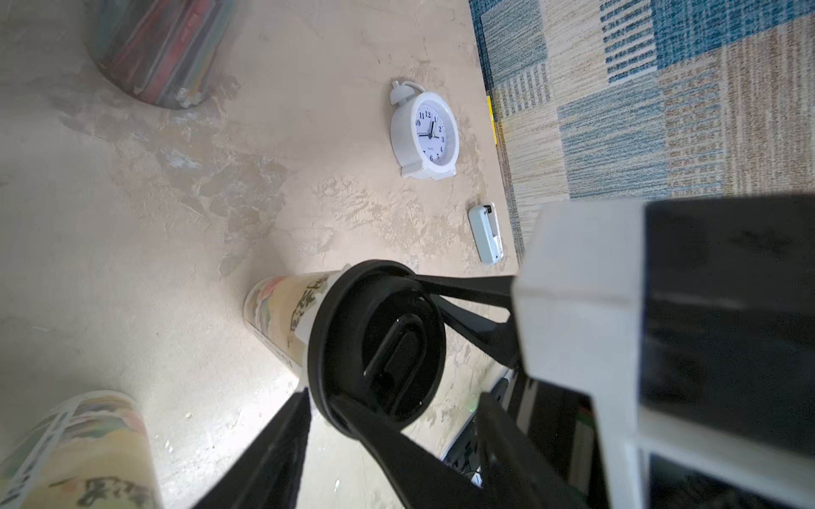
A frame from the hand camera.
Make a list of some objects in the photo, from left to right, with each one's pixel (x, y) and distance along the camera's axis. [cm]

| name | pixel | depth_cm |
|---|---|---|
| beige paper cup | [274, 309] | 19.7 |
| white alarm clock | [424, 133] | 39.7 |
| blue patchwork rug | [645, 99] | 45.4 |

